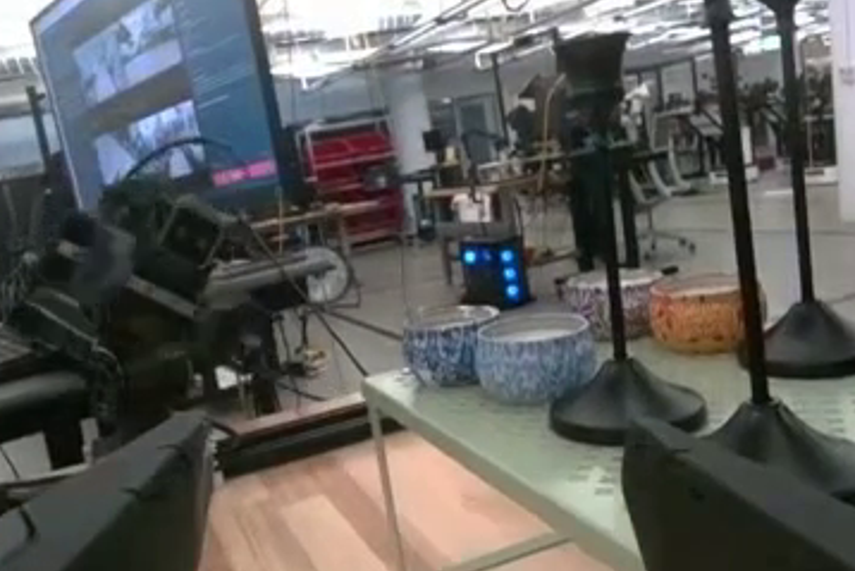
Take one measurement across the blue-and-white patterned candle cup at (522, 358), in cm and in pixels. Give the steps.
Physical size ≈ 5.9 cm
Opposite edges: (476, 358), (595, 358)
Apparent size = 595 − 476 = 119 px
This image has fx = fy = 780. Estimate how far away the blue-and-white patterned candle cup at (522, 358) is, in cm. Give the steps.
Depth = focal length × physical size / apparent size = 780 × 5.9 / 119 = 38.7 cm
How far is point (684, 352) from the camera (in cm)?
43.8
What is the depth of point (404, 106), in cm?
547.4
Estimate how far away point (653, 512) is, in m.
0.098
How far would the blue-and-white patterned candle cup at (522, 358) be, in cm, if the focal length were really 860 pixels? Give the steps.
Depth = focal length × physical size / apparent size = 860 × 5.9 / 119 = 42.6 cm
